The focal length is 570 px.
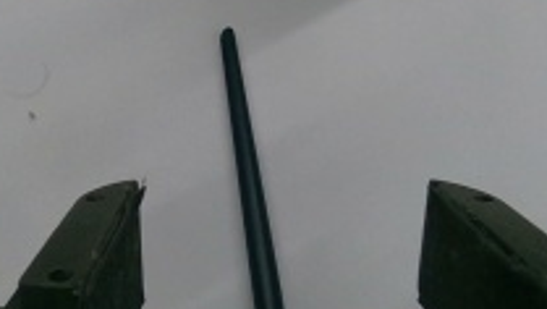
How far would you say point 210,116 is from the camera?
187 mm

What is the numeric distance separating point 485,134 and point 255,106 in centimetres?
7.3

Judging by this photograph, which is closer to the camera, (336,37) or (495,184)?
(495,184)

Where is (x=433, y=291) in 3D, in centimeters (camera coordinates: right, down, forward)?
(2.9, 2.5, 10.5)

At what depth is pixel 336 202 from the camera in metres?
0.176

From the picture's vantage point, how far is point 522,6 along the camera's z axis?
205 millimetres

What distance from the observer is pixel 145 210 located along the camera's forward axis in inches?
6.84

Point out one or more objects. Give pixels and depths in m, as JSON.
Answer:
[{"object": "brush", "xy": [260, 257], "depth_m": 0.166}]

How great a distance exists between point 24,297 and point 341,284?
113 millimetres

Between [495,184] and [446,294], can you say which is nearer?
[446,294]

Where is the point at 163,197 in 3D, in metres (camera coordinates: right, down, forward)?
(-0.035, 0.014, 0.175)

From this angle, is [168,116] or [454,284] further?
[168,116]

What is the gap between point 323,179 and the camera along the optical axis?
17.9cm

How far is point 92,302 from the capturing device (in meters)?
0.069

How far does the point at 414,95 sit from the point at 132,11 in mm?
102

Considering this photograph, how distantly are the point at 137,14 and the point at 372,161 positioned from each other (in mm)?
97

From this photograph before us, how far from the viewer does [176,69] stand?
194 mm

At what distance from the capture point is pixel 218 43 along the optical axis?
198 millimetres
